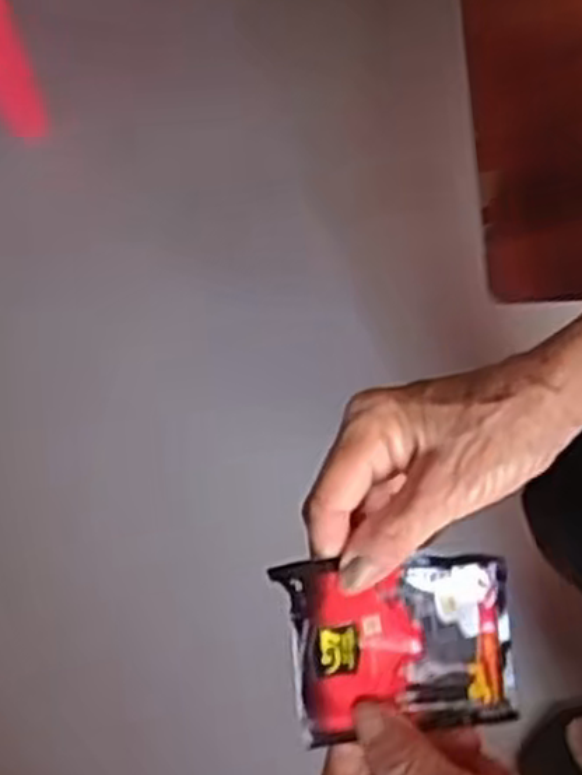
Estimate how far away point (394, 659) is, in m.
0.396
